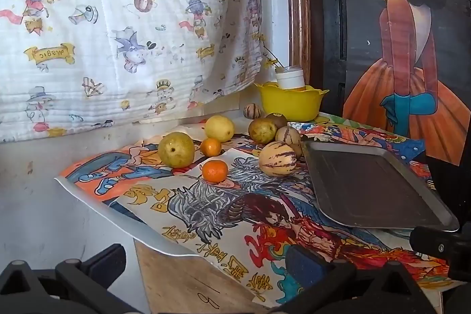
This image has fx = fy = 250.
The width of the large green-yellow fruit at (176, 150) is 5.3 centimetres.
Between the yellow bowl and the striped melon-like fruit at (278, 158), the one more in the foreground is the striped melon-like fruit.
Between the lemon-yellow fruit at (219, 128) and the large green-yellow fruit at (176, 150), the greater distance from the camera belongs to the lemon-yellow fruit.
